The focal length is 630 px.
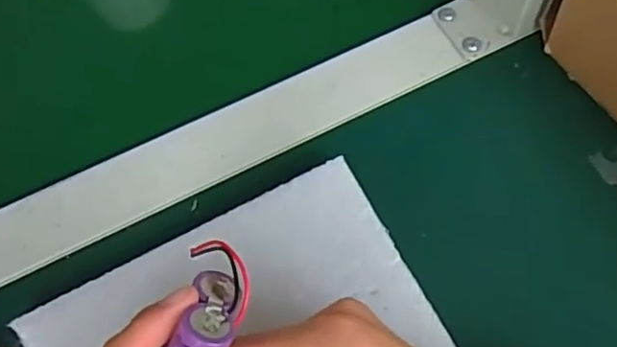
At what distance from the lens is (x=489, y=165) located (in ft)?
1.071

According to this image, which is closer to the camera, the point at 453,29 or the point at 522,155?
the point at 522,155

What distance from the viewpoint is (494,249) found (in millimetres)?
307

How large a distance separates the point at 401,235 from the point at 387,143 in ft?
0.167

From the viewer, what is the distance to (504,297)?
0.296 m

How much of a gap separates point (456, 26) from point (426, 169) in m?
0.096

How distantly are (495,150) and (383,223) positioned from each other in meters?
0.075

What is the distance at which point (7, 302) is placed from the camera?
310mm

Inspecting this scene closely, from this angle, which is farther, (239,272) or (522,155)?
(522,155)

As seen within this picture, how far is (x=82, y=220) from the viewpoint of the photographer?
0.329 m

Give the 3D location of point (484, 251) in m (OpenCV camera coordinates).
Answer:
(0.085, 0.037, 0.306)

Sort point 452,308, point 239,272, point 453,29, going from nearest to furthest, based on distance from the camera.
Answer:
point 239,272, point 452,308, point 453,29

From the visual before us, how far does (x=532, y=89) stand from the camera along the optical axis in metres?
0.343

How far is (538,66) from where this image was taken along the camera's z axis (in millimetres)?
348

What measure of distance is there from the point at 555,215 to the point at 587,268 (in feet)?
0.095

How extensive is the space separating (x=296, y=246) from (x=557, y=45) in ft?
0.597

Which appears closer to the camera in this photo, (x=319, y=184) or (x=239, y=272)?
(x=239, y=272)

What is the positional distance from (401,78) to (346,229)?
98mm

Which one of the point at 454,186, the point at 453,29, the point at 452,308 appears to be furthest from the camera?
the point at 453,29

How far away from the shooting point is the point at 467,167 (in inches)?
12.85

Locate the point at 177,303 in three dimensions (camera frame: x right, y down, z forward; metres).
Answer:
(-0.043, 0.042, 0.212)

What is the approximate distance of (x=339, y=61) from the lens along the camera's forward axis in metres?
0.360

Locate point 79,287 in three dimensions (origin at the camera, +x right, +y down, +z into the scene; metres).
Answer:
(-0.108, 0.053, 0.304)
